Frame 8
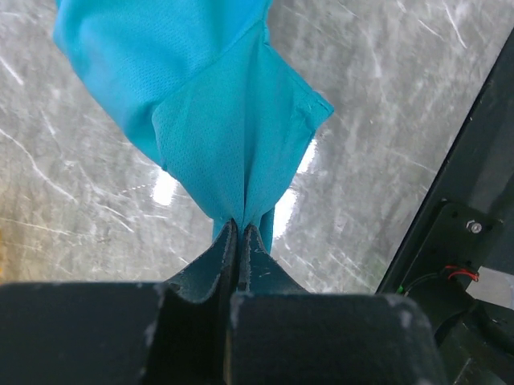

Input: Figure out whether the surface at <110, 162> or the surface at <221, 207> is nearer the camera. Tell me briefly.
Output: The surface at <221, 207> is nearer.
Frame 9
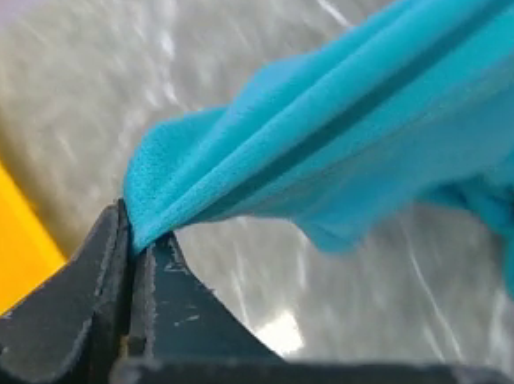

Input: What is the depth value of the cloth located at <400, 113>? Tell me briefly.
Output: Roughly 134 millimeters.
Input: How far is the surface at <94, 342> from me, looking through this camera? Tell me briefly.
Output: Estimated at 78 millimeters.
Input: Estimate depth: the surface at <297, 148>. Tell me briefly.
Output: Estimated at 133 millimeters.
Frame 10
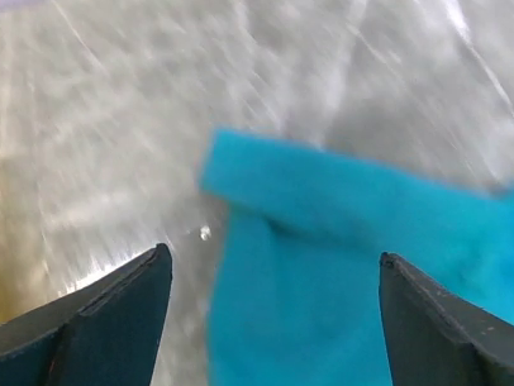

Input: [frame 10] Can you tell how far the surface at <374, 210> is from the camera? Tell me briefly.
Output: It's 241 millimeters away.
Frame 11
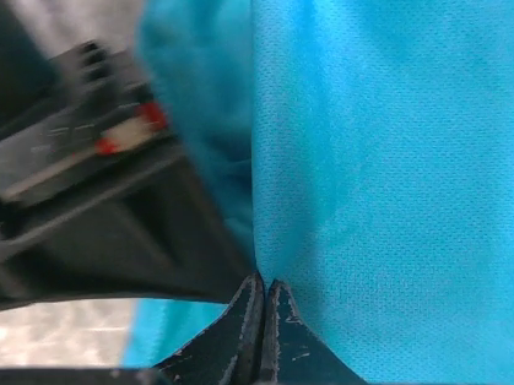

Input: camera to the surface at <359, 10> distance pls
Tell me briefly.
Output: It's roughly 177 millimeters from the lens.
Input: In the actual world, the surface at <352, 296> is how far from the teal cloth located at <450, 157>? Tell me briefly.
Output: Around 63 millimeters.
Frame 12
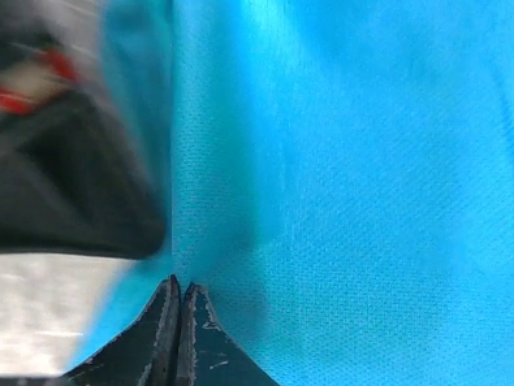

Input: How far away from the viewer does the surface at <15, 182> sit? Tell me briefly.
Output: 136 millimeters from the camera.
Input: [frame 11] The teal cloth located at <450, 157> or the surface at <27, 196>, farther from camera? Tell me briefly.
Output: Farther: the teal cloth located at <450, 157>
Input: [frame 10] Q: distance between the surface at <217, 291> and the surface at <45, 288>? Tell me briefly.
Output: ~79 millimeters
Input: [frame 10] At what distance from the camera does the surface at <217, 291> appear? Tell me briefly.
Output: 238 millimeters from the camera.
